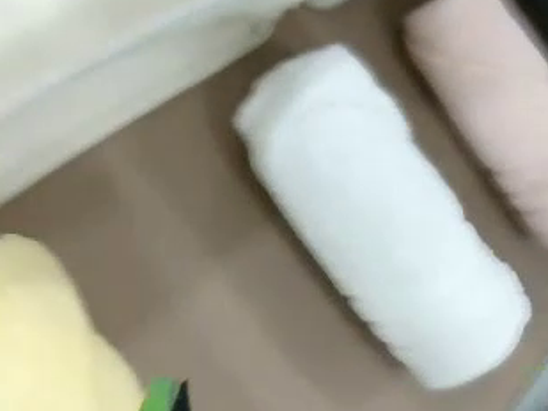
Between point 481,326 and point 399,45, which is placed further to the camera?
point 399,45

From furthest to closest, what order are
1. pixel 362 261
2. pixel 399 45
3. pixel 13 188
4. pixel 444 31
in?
pixel 399 45 → pixel 444 31 → pixel 362 261 → pixel 13 188

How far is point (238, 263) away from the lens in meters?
0.368

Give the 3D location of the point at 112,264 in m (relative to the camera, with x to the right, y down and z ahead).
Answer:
(-0.087, 0.031, 0.336)

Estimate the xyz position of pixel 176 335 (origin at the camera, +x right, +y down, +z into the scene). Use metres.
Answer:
(-0.054, 0.070, 0.343)

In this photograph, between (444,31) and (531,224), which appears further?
(531,224)

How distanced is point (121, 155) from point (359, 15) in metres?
0.202

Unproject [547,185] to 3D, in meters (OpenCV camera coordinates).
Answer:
(0.192, -0.015, 0.425)

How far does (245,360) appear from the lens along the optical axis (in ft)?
1.177

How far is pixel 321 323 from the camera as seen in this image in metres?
0.385

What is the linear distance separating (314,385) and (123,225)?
0.480ft

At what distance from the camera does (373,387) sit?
1.286 feet

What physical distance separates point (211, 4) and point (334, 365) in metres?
0.235

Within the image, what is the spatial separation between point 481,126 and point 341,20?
12.3 centimetres

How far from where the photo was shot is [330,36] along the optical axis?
427 millimetres

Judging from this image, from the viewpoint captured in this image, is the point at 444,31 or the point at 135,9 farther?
the point at 444,31

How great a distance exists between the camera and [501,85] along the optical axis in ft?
1.341

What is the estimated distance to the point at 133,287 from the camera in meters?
0.339

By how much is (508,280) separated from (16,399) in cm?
27.6

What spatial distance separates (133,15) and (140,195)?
10.7 cm

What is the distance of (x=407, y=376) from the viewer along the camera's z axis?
40.6 centimetres

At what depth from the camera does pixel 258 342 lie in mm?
364

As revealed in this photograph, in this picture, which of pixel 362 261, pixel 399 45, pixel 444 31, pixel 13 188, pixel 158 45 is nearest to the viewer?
pixel 158 45
